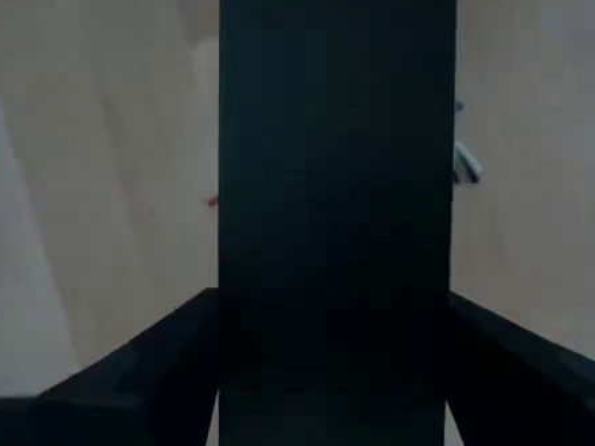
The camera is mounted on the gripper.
[request] Depth of the spot at (75, 77) from the viewer (cm)? Roughly is fine. Say it as you would aloud.
[reply] nineteen centimetres
[request] If I'm looking through this camera, how far away is the spot at (353, 42) (cm)? Roughly is fine. Say it as you would aloud.
[reply] nine centimetres
[request] How far from the spot at (208, 298) is the spot at (75, 77) (cm)? Roughly is fine. Say it as you would aloud.
[reply] fourteen centimetres
[request] Find the depth of the spot at (274, 108). (Unit: cm) Roughly is fine. Say it as you would aloud.
[reply] nine centimetres
